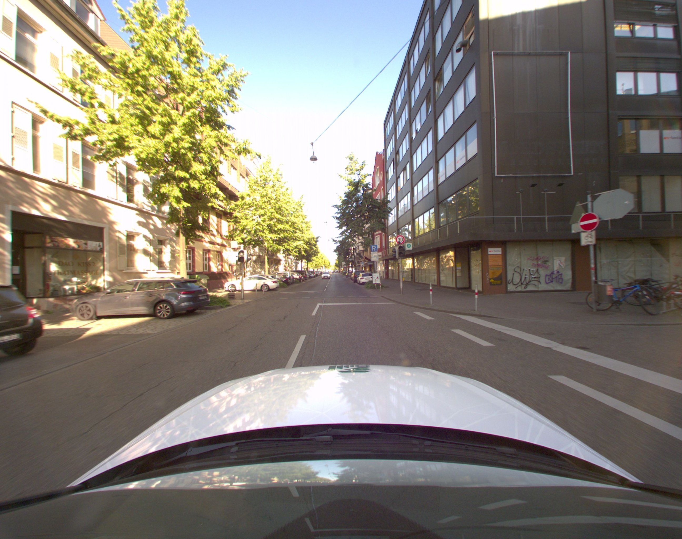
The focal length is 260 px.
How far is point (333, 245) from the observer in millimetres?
47434

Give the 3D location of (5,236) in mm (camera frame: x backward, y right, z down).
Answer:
(-9389, -12510, -1155)

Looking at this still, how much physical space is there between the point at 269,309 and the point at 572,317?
10.9 metres

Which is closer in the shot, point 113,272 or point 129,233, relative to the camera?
point 113,272

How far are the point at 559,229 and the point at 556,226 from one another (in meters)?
0.19

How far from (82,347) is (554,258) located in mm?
18591

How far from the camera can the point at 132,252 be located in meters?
15.7

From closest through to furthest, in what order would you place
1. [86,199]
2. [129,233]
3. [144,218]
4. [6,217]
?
[6,217]
[86,199]
[129,233]
[144,218]

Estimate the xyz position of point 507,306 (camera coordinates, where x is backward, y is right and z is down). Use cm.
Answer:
(-1020, 645, 151)

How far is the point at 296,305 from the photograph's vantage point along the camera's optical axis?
1232 cm

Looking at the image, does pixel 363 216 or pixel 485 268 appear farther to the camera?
pixel 363 216

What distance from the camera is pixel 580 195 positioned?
1334cm

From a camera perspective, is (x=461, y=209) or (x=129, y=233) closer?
(x=129, y=233)

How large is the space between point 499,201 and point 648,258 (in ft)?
28.7

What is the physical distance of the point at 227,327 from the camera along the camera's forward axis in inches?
295

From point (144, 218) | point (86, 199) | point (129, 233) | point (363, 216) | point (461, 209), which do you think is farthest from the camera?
point (363, 216)

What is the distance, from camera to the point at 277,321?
819 centimetres

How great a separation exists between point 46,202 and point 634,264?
28.1m

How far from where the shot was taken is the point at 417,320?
8013mm

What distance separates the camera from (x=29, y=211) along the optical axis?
10.1 meters

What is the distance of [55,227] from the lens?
1116 cm

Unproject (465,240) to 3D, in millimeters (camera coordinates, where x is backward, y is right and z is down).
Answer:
(-12656, 5923, -1348)

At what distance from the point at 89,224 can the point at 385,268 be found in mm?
33310
